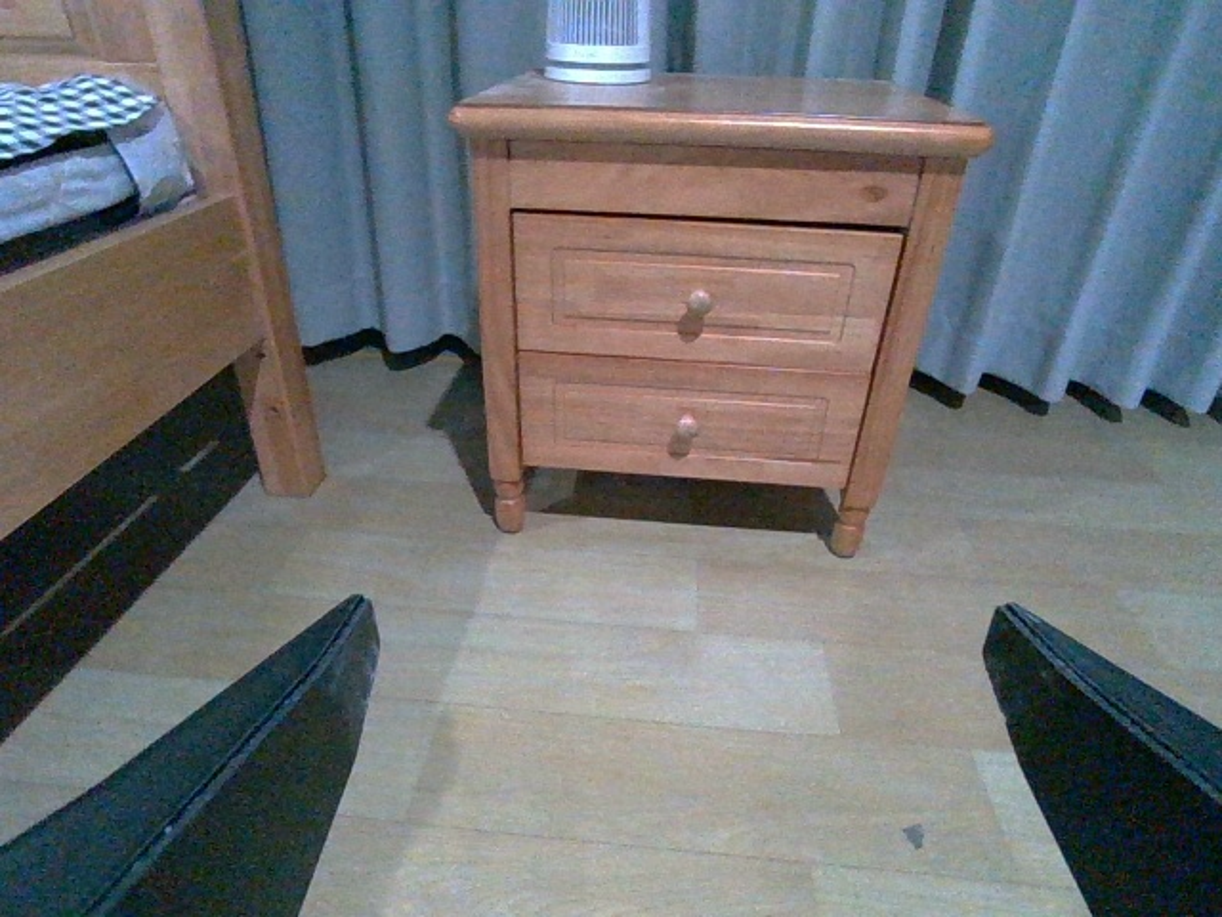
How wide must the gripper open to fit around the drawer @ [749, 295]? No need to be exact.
13 cm.
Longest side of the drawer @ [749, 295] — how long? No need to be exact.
36 cm.
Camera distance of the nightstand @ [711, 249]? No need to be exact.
72 cm.
